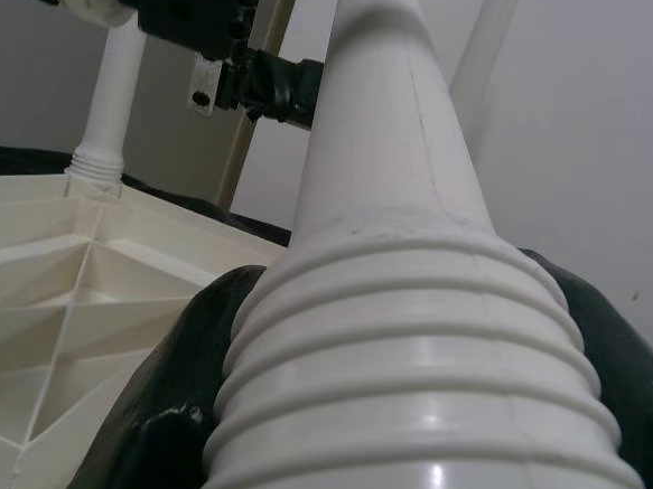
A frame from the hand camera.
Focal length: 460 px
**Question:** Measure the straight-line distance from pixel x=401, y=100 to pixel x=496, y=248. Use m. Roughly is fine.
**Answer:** 0.04 metres

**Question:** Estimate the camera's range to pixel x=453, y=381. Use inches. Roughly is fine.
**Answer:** 2 inches

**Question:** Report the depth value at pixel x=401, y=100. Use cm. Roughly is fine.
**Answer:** 9 centimetres

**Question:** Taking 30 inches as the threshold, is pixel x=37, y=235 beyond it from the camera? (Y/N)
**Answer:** N

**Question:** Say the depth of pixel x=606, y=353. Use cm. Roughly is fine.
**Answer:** 7 centimetres

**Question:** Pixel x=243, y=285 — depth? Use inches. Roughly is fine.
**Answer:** 3 inches

